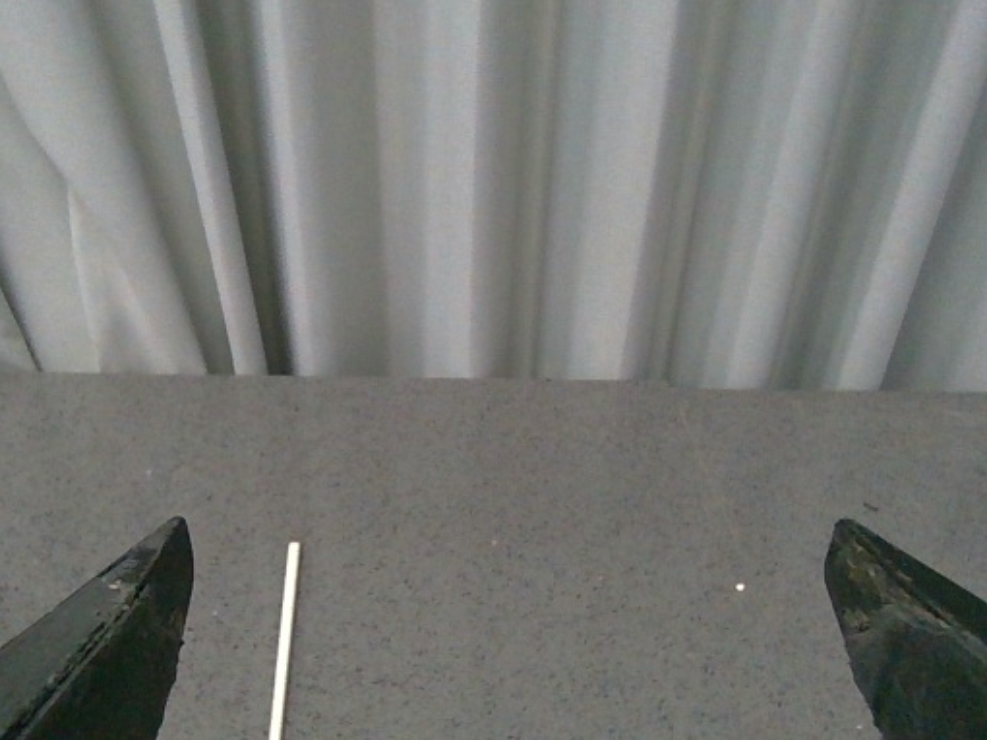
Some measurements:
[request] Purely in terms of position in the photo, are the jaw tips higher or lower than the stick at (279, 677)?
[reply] Higher
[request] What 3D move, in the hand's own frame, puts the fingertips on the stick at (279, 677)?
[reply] 9.1 cm left, 28.5 cm down and 20.0 cm forward
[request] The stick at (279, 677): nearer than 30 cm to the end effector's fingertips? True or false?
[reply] False
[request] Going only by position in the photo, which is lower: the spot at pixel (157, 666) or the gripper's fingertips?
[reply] The spot at pixel (157, 666)
